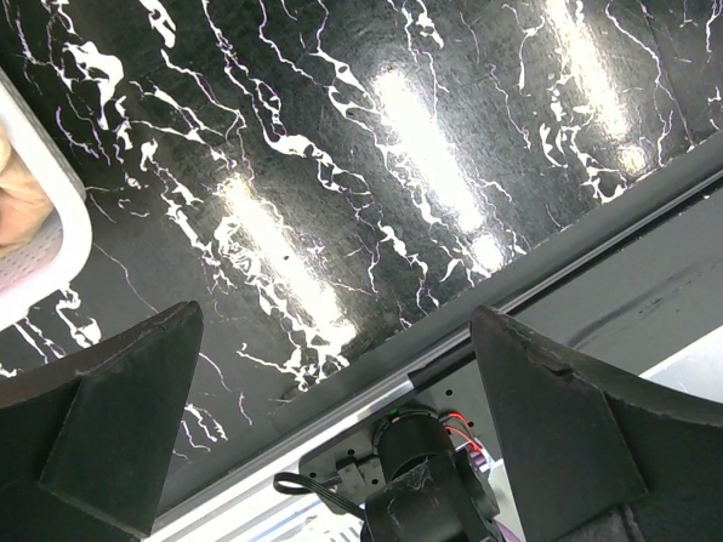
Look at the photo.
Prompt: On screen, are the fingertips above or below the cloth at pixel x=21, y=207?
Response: below

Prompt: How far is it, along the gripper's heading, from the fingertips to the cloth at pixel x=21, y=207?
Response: 124mm

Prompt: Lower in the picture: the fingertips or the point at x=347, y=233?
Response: the fingertips

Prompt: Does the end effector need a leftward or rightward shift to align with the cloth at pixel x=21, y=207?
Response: left

